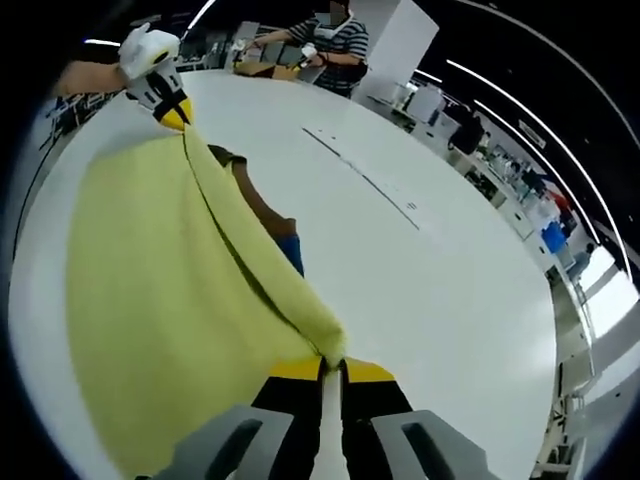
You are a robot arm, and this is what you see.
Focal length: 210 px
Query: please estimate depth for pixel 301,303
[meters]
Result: 0.124 meters
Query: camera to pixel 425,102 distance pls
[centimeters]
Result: 163.3 centimeters
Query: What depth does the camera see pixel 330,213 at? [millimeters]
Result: 213 millimeters
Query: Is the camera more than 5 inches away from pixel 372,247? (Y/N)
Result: Y
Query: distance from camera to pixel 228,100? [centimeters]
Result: 37.7 centimeters
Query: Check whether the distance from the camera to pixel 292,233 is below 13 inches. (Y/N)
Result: Y
